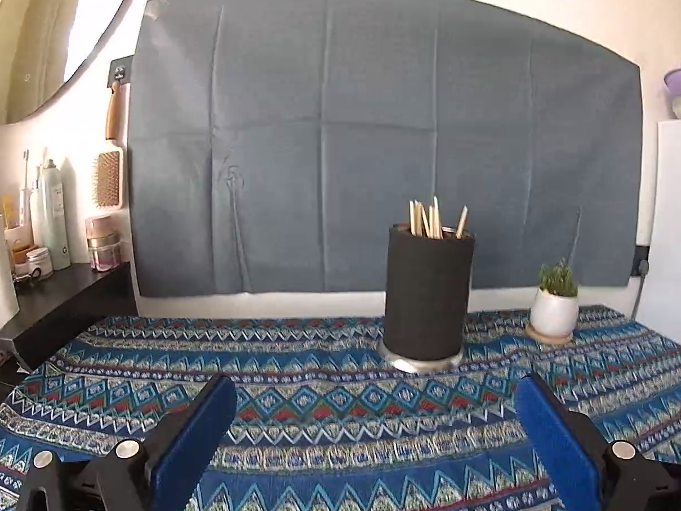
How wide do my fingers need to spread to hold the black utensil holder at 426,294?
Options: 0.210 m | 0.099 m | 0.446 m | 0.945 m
0.099 m
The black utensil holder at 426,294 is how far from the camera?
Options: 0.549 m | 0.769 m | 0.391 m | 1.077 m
0.391 m
